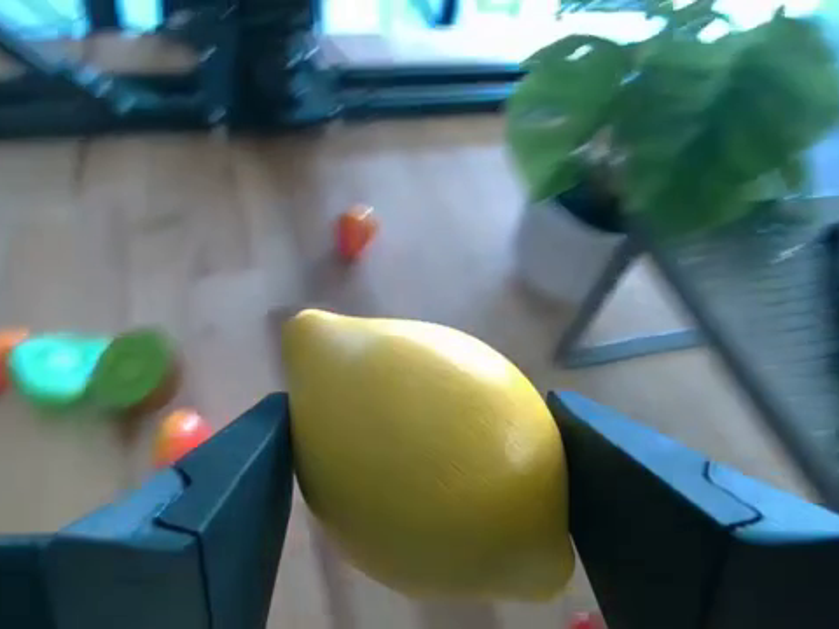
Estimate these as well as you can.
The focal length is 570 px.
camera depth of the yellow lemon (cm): 8.3
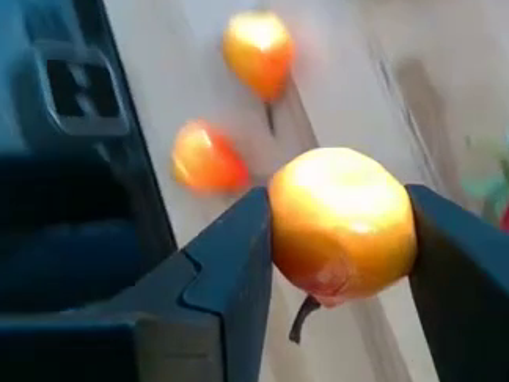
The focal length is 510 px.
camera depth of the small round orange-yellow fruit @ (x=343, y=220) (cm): 8.8
